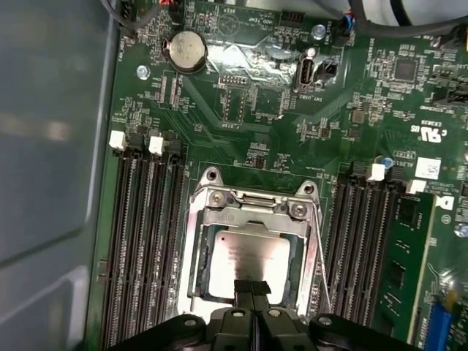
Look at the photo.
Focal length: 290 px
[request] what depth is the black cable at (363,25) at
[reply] 14.4 cm from the camera.
